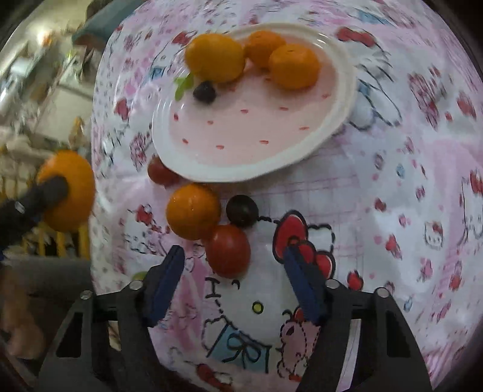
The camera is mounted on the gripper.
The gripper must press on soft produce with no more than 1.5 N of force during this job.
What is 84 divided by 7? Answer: 84 divided by 7 is 12.
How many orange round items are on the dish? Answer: Three
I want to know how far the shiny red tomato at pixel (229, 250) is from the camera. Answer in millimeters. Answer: ~120 millimeters
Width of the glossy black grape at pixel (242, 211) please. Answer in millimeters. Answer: ~23 millimeters
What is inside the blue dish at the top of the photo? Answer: The dish is white, not blue; it holds small round produce.
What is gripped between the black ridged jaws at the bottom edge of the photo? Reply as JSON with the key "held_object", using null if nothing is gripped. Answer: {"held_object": null}
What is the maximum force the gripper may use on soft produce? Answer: The gripper may use at most 1.5 N of force.
